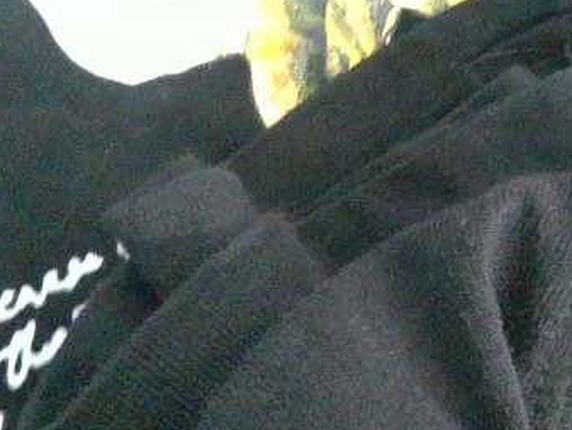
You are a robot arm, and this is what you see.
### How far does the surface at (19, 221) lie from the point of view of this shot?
116 millimeters

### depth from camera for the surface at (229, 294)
76 millimeters

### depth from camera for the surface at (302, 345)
66 millimeters

